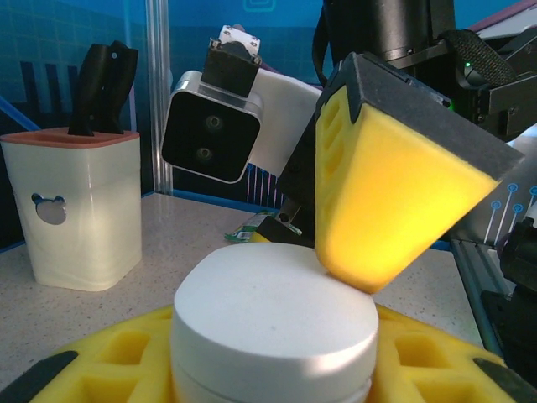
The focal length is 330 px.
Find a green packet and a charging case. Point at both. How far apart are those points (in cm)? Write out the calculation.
Green packet: at (241, 235), depth ≈ 60.2 cm
Charging case: at (267, 329), depth ≈ 5.0 cm
Difference in the image plane ≈ 6.6 cm
Depth difference = 60.2 − 5.0 = 55.2 cm
Straight-line distance = √(difference in the image plane² + depth difference²) = √(6.6² + 55.2²) = 55.6 cm
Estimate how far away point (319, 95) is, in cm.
14.8
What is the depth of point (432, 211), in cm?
6.6
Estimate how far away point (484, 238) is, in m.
0.663
